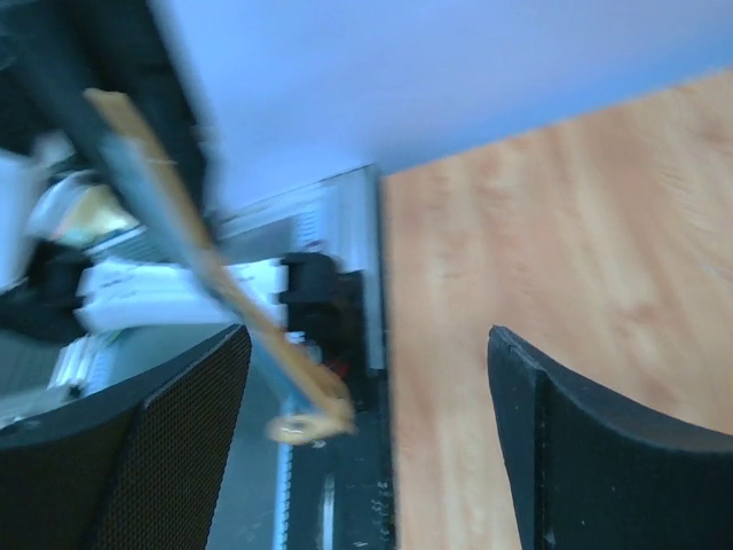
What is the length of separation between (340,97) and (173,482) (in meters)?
0.673

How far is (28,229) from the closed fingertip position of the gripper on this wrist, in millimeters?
384

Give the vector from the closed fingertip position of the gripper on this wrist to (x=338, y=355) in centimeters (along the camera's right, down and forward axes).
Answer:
(-3.4, 7.9, 45.4)

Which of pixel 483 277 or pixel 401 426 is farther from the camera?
pixel 483 277

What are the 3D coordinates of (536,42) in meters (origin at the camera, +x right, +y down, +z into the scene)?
(0.223, -0.304, 0.629)

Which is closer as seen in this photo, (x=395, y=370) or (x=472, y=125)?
(x=395, y=370)

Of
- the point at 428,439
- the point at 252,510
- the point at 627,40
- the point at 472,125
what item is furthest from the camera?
the point at 472,125

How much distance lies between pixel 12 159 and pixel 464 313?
1.491ft

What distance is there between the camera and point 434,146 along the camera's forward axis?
2.519 ft

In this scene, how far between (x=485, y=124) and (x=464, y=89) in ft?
0.229

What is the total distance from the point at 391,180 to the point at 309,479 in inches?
17.56

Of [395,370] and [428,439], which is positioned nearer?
[428,439]

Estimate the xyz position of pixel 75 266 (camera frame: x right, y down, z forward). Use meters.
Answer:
(-0.288, -0.009, 0.498)

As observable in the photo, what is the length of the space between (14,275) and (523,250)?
0.530m

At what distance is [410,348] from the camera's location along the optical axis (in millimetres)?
596

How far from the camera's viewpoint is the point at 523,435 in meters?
0.109

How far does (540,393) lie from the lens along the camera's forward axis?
0.097 m

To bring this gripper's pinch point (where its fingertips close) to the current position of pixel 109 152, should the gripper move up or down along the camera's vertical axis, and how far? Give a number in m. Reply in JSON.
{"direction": "up", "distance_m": 0.074}

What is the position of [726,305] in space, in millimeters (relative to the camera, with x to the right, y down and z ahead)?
(358, 30, 470)

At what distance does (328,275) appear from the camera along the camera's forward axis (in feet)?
1.767

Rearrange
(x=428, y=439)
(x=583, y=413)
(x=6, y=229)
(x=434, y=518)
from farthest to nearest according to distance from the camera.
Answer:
(x=428, y=439)
(x=434, y=518)
(x=6, y=229)
(x=583, y=413)

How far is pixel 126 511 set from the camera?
0.082m

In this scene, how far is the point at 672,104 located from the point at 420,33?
13.55 inches

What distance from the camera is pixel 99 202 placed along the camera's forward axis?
914mm

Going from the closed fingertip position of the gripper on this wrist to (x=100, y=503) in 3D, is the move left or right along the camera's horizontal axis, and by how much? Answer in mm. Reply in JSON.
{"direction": "left", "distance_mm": 40}

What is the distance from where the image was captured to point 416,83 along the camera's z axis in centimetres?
68.1

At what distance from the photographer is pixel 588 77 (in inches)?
26.16
